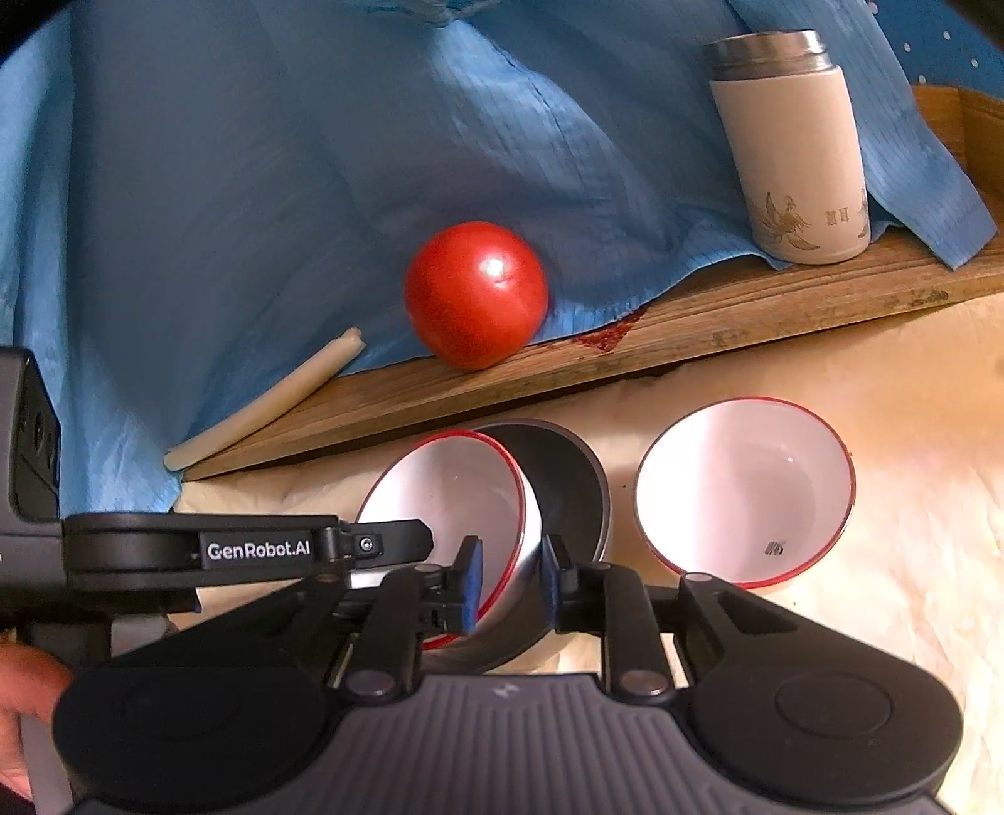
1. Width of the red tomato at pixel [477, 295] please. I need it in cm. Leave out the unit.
7.1
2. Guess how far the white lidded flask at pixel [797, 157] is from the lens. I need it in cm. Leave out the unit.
14.3
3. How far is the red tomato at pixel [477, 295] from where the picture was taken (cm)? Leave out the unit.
20.4
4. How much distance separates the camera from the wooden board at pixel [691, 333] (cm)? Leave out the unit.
18.5
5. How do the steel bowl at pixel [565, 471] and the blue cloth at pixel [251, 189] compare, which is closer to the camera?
steel bowl
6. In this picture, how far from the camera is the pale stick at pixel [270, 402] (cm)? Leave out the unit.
31.4
